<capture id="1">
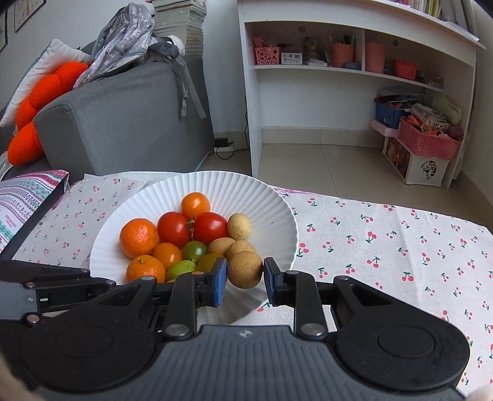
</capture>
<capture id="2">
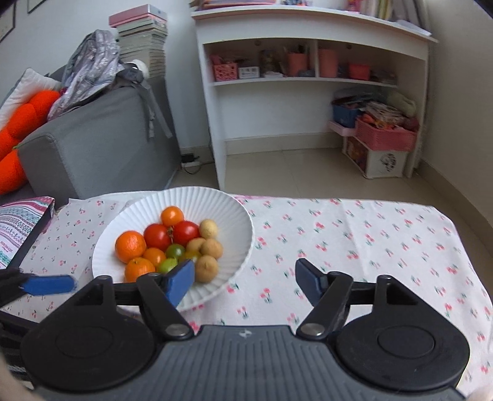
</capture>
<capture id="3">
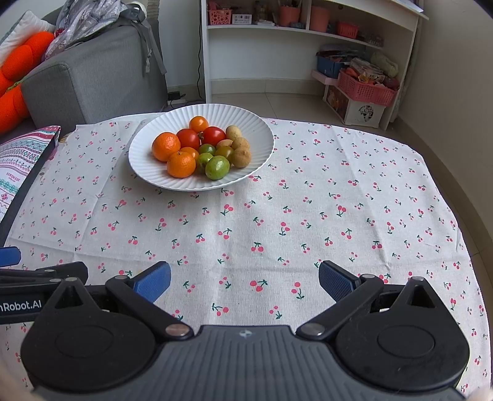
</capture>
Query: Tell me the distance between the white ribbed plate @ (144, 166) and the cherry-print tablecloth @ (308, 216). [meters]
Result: 0.225 m
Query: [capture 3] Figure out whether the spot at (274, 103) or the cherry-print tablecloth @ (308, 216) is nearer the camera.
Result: the cherry-print tablecloth @ (308, 216)
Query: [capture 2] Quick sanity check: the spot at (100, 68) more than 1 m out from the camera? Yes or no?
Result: no
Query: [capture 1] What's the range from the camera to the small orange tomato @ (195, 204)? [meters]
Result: 0.241 m
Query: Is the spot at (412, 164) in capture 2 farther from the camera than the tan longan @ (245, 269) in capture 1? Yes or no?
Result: yes
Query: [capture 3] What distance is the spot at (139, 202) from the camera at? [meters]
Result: 0.293 m
